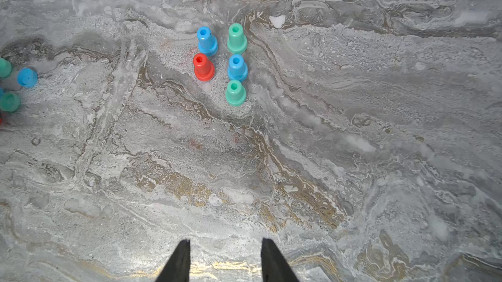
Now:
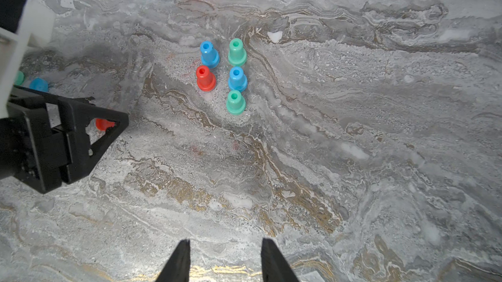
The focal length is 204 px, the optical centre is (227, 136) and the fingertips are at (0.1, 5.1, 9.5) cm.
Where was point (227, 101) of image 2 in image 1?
[227, 91]
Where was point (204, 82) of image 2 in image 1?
[202, 71]
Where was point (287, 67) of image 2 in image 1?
[290, 54]
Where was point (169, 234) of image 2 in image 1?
[168, 230]
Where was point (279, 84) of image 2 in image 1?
[282, 73]
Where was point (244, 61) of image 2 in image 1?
[245, 48]
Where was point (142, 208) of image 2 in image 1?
[140, 204]
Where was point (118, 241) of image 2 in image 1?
[115, 237]
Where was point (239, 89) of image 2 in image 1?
[239, 78]
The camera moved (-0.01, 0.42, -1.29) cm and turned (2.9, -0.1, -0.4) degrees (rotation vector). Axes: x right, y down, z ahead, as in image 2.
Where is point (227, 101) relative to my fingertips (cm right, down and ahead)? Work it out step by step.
Same point in image 1: (227, 91)
Lens distortion: small
Corrected for the turn = (227, 91) rotated by (-2.9, 0.1, 0.4) degrees = (228, 102)
Shift in x = 228 - 227 = 1 px, too small to triangulate
Estimated depth: about 26.6 cm
Right of the camera: about 0.0 cm
Down from the camera: about -4.3 cm
From the fingertips = (right, down, depth) - fingertips = (0.0, -4.3, 26.6) - (0.1, 5.1, 9.5) = (-0.1, -9.4, 17.1) cm
Between the fingers? no
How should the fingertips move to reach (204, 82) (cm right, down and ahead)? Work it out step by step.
Same point in image 1: (202, 71)
Lens distortion: small
Corrected for the turn = (202, 71) rotated by (-2.9, 0.1, 0.4) degrees = (203, 82)
Shift in x = 203 - 204 = -1 px, too small to triangulate
Estimated depth: about 26.6 cm
Right of the camera: about -3.1 cm
Down from the camera: about -6.5 cm
From the fingertips = (right, down, depth) - fingertips = (-3.1, -6.5, 26.6) - (0.1, 5.1, 9.5) = (-3.2, -11.6, 17.1) cm
Between the fingers? no
